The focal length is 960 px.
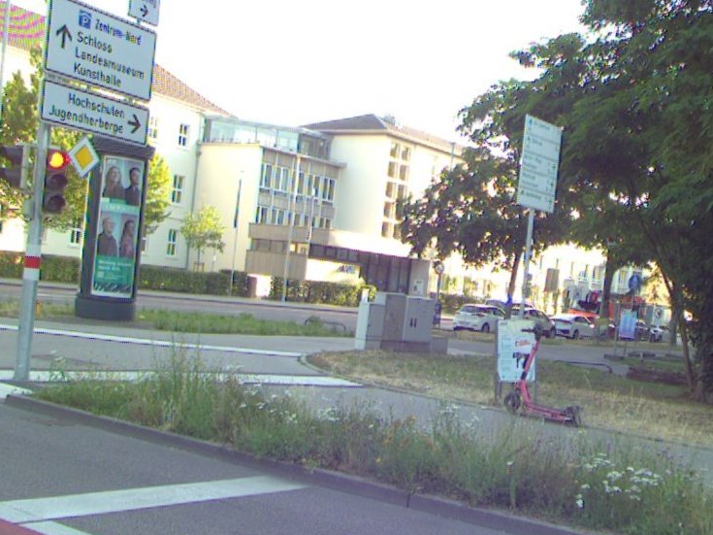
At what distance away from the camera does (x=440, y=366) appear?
804 inches

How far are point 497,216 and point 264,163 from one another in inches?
1665

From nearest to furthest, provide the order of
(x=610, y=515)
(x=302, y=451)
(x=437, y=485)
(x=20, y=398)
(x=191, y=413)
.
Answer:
1. (x=610, y=515)
2. (x=437, y=485)
3. (x=302, y=451)
4. (x=191, y=413)
5. (x=20, y=398)

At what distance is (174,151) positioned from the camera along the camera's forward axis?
75.1 meters

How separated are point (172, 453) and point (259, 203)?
66.2m

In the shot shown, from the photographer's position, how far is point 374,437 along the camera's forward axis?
900 cm

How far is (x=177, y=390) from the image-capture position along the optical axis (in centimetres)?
1034

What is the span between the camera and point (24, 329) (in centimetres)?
2040

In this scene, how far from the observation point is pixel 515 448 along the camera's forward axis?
8362mm

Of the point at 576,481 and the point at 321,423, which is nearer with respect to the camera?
the point at 576,481

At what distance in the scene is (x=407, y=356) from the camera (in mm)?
22140

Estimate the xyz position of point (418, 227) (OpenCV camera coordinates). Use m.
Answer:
(2.47, -1.49, 38.26)

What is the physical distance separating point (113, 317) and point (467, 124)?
19.1 metres

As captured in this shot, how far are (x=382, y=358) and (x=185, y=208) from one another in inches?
2294

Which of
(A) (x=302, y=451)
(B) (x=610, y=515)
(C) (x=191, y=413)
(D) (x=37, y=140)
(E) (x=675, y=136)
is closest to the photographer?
(B) (x=610, y=515)

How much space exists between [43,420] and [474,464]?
16.1 ft

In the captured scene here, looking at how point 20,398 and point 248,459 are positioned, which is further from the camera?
point 20,398

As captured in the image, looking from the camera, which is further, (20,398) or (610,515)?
(20,398)

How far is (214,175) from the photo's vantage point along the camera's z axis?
3002 inches

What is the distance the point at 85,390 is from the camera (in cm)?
1072

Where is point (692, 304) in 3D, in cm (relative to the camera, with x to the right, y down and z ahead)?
(734, 78, 2078)

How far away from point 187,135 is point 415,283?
2130cm

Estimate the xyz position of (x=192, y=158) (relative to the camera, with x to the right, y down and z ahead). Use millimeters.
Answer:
(-13042, -8253, 76866)
